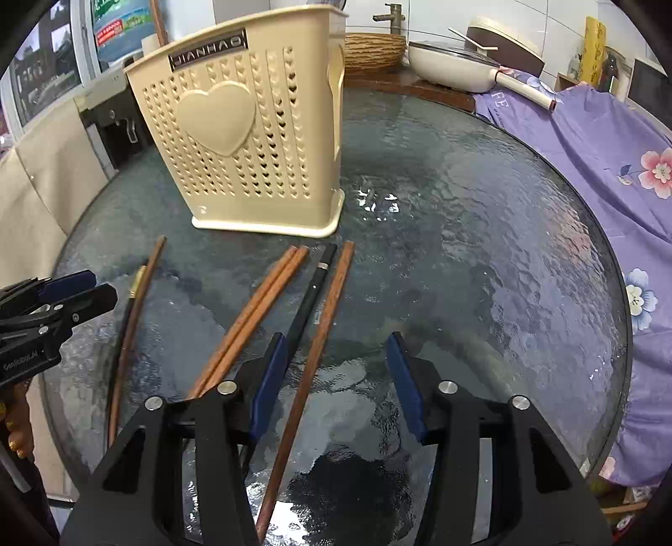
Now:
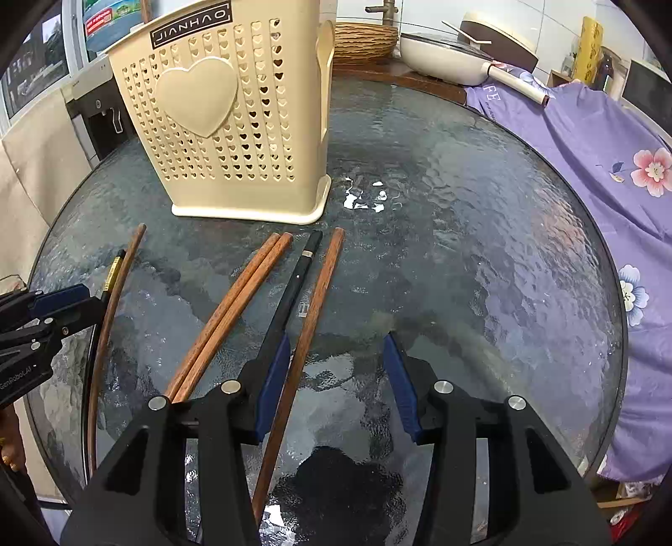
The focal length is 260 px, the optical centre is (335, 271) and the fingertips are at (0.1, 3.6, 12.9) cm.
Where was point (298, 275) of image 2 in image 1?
[315, 285]
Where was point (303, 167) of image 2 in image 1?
[318, 185]
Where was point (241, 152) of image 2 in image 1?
[259, 170]
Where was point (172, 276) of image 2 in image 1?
[194, 285]
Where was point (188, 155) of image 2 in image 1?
[209, 172]
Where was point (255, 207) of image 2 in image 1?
[273, 221]
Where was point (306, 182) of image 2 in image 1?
[321, 199]
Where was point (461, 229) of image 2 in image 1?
[468, 240]
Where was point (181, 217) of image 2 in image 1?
[202, 229]
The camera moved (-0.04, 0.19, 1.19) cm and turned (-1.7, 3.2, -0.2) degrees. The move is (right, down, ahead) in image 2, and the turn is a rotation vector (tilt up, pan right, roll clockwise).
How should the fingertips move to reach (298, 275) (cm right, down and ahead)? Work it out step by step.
Same point in image 1: (315, 285)
Lens distortion: small
Corrected for the turn = (315, 285) rotated by (1.7, -3.2, 0.2) degrees = (300, 277)
Disparity in x = 300 - 298 = 2 px, too small to triangulate
Estimated depth ≈ 15.3 cm
Right of the camera = (x - centre x) × depth / focal length = (298 - 335) × 15.3 / 260 = -2.2 cm
Down from the camera = (y - centre y) × depth / focal length = (275 - 271) × 15.3 / 260 = 0.2 cm
Offset = (right, down, depth) - fingertips = (-2.2, 0.2, 15.3) - (0.1, 3.6, 12.9) = (-2.3, -3.4, 2.4) cm
Is that point where the fingertips would close? no
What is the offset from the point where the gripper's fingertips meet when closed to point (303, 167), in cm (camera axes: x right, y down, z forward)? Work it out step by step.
Same point in image 1: (318, 185)
Lens distortion: small
Corrected for the turn = (318, 185) rotated by (1.7, -3.2, 0.2) degrees = (303, 176)
Disparity in y = 176 - 167 = 9 px, too small to triangulate
Estimated depth ≈ 14.5 cm
Right of the camera ≈ -1.9 cm
Down from the camera ≈ -6.2 cm
Offset = (right, down, depth) - fingertips = (-1.9, -6.2, 14.5) - (0.1, 3.6, 12.9) = (-2.0, -9.8, 1.6) cm
Is that point where the fingertips would close? no
